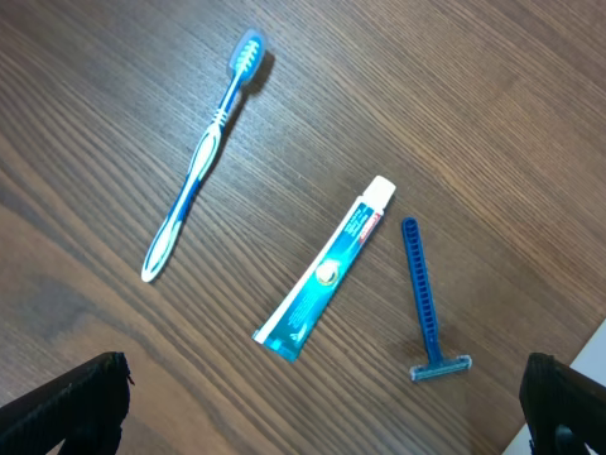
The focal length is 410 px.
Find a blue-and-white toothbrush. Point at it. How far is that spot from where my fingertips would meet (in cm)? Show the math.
Where the fingertips would meet: pixel (323, 373), depth: about 9.5 cm
Blue-and-white toothbrush: pixel (246, 56), depth: about 27.5 cm
Ahead = object depth - fingertip depth = 27.5 - 9.5 = 18.0 cm
Right of the fingertips: about -5.4 cm
Down from the fingertips: about -15.0 cm
Distance = sqrt(ahead^2 + right^2 + down^2) = sqrt(18.0^2 + (-5.4)^2 + (-15.0)^2) = 24.0 cm
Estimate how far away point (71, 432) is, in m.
0.076
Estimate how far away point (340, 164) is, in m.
0.297
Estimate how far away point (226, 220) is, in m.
0.293
